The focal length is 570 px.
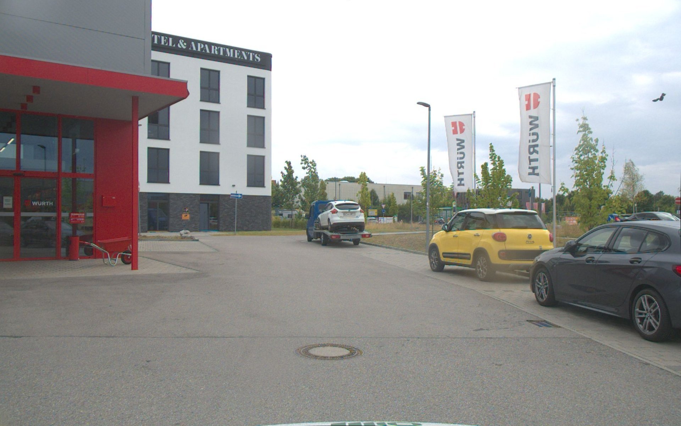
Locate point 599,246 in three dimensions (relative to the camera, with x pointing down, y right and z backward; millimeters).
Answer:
(544, 3959, -8929)

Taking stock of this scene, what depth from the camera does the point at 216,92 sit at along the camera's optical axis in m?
46.8

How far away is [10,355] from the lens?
5.94 metres

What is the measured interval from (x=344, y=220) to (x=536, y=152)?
30.7 feet

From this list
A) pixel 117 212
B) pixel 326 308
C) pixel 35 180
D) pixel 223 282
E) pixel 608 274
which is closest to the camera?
pixel 608 274

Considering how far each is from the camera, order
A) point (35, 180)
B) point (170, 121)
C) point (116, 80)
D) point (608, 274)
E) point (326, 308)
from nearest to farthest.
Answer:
point (608, 274)
point (326, 308)
point (116, 80)
point (35, 180)
point (170, 121)

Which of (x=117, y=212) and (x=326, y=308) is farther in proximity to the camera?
(x=117, y=212)

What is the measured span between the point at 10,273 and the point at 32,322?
6.32 m

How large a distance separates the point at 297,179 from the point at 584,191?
42717 millimetres

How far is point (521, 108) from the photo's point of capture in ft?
78.8

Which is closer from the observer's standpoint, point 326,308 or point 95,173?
point 326,308

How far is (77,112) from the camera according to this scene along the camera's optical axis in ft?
52.1

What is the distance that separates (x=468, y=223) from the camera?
14.3m

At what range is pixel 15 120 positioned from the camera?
15.7m

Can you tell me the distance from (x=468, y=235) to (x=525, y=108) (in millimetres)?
11610

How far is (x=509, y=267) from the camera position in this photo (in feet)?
42.5

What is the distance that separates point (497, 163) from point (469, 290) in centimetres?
1585

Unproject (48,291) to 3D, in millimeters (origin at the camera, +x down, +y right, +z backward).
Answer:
(1363, -5195, -9994)

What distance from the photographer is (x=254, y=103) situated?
48.7 meters

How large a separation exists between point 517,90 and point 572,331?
18.3 meters

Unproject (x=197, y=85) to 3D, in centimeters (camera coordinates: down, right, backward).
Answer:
(-941, -1179, -4556)

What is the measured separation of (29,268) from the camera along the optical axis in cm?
1405

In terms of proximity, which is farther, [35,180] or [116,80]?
[35,180]
